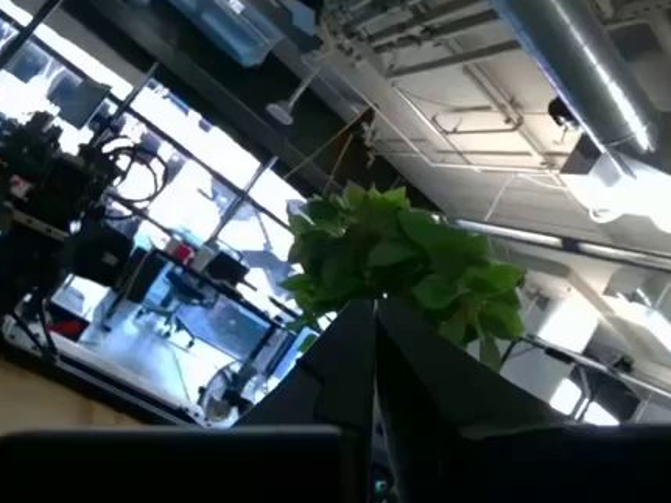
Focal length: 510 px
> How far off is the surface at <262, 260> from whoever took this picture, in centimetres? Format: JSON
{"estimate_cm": 442.6}
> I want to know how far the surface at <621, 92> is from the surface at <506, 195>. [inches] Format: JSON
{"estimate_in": 77.7}
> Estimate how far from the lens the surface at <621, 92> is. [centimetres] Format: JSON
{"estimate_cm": 209.4}
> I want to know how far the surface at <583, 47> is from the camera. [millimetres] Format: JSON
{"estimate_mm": 1965}
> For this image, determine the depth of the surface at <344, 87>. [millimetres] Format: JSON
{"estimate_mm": 4225}
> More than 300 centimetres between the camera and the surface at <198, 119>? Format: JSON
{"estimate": true}
